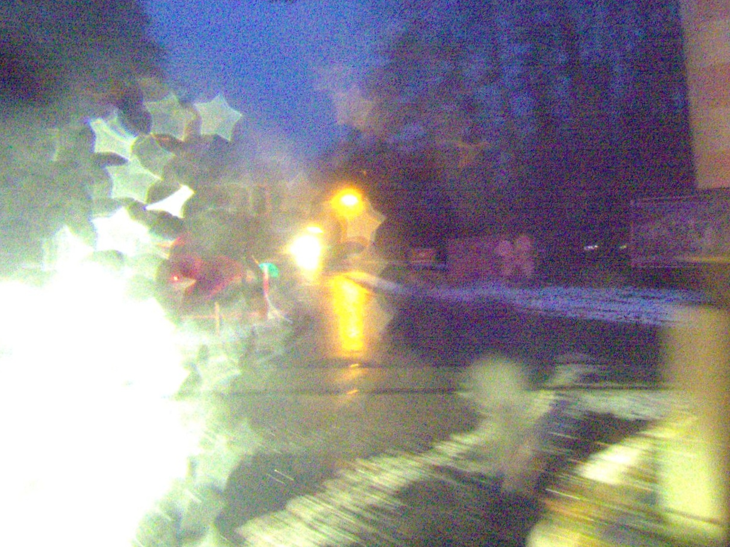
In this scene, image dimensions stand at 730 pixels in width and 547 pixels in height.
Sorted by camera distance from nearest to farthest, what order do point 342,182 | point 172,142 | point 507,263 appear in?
point 507,263 → point 172,142 → point 342,182

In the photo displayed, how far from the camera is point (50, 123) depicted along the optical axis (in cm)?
2377

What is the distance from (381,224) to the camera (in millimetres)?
50337

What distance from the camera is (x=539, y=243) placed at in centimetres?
2025

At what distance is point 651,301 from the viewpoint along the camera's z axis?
1542cm

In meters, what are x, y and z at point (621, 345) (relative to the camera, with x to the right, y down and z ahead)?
(4.15, 1.13, 9.44)

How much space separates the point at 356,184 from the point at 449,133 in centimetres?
2246

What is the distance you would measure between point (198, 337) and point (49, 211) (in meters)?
18.0

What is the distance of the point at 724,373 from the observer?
630 inches

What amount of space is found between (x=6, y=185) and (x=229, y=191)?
59255mm

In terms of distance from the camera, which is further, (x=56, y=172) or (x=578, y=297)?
(x=56, y=172)

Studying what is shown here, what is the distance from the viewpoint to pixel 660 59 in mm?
2847

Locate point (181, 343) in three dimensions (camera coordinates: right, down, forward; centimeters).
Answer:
(-307, 115, 1031)

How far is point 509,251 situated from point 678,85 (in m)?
18.4

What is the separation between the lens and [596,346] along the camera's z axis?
9.36m

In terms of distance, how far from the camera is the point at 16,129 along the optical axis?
73.8ft

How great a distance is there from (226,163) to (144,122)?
171ft

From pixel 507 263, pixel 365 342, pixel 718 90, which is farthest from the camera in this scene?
pixel 507 263

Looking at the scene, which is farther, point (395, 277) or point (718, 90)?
point (395, 277)

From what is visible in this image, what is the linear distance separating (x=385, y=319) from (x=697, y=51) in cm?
1178

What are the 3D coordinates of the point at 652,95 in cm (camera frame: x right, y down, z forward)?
(144, -86, 288)

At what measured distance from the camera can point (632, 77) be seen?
2949 millimetres

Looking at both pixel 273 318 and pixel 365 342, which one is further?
pixel 273 318
